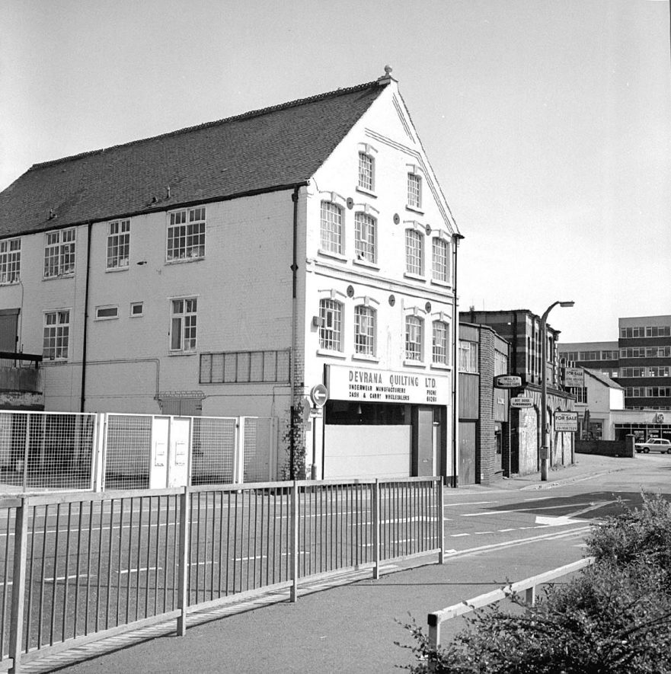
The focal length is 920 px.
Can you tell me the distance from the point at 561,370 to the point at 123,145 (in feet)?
142

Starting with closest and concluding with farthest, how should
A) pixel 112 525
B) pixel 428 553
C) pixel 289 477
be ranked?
pixel 112 525 → pixel 428 553 → pixel 289 477

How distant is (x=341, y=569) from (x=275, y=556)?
135 centimetres

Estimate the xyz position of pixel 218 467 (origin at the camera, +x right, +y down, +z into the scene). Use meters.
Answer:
(-3.44, 3.82, 26.94)

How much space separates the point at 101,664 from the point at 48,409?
28.9 metres

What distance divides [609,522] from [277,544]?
144 inches

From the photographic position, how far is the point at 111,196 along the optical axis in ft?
116

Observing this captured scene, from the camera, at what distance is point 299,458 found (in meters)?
28.4

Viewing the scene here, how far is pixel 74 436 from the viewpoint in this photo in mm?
22438

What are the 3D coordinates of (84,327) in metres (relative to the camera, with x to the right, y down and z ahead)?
(-9.21, -0.36, 33.78)

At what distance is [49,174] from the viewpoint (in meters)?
40.9

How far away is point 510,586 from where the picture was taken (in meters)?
5.76

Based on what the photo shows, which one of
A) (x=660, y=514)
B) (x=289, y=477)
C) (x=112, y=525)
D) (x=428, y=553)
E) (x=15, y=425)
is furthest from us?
(x=289, y=477)

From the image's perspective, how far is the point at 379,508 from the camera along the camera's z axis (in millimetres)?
10977

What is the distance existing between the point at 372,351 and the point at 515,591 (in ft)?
86.5

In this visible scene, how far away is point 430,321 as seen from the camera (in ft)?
116

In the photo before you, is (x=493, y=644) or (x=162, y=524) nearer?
(x=493, y=644)

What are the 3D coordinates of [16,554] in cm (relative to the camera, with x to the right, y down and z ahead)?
(-211, 144, 607)

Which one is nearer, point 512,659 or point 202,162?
point 512,659

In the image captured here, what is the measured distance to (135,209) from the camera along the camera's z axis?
109 ft

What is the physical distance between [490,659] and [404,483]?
7289 millimetres

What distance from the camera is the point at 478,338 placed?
126ft
